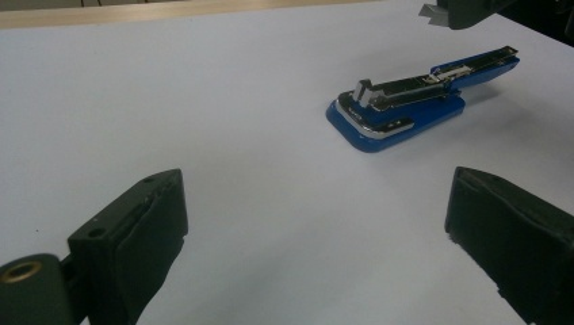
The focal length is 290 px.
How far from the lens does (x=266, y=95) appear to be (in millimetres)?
254

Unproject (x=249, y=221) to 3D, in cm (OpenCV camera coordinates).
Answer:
(-2.2, 3.4, 16.9)

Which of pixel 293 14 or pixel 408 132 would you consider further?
pixel 293 14

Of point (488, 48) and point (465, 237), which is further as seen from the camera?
point (488, 48)

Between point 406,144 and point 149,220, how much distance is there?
0.211 metres

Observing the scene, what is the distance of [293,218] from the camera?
6.86 inches

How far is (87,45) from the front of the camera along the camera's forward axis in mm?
266

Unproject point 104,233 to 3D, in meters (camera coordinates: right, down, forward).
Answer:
(-0.039, 0.015, 0.063)

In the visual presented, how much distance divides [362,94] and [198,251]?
5.98 inches

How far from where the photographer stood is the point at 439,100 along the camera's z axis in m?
0.261

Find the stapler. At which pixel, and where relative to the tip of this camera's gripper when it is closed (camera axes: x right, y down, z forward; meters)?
(412, 102), offset (0.090, -0.056, 0.120)

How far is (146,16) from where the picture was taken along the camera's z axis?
358 millimetres

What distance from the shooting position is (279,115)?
0.779 ft

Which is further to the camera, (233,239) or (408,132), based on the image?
(408,132)

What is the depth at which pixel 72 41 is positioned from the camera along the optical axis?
0.872ft

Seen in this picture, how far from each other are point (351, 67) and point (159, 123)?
201 millimetres

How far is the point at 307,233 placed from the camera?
0.169 metres

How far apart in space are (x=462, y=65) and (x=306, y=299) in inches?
10.00
